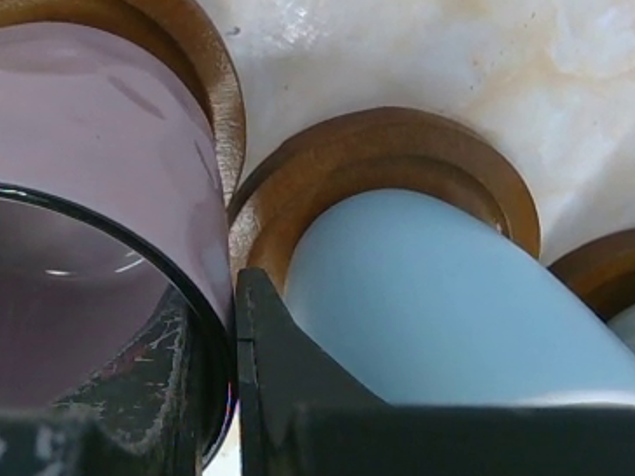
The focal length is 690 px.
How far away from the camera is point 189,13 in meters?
0.175

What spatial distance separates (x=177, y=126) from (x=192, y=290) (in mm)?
48

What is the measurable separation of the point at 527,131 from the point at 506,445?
0.670 ft

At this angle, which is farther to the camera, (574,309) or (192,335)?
(574,309)

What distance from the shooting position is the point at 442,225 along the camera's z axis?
19.8cm

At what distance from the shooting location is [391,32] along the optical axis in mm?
199

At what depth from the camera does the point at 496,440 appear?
0.036 metres

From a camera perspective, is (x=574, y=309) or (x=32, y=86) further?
(x=574, y=309)

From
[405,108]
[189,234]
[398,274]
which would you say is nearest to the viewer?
[189,234]

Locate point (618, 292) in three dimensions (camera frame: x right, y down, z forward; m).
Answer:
(0.103, 0.018, 0.250)

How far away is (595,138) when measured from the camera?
23.4 cm

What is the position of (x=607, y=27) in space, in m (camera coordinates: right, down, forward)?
(0.089, -0.065, 0.213)

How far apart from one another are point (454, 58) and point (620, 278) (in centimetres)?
10.3

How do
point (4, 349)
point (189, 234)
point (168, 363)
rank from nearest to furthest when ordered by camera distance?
point (168, 363), point (189, 234), point (4, 349)

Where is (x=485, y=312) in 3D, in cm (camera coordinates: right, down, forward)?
(3.8, 1.7, 16.3)

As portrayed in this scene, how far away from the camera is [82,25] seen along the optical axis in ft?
0.553

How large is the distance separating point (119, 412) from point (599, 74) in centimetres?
19.6

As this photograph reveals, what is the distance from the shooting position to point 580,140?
0.233m

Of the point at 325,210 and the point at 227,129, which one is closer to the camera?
the point at 227,129

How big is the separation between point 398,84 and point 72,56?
0.103 meters

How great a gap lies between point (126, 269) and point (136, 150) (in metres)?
0.072

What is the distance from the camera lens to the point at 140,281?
0.180 m

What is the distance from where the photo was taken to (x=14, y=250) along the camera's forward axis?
0.579ft
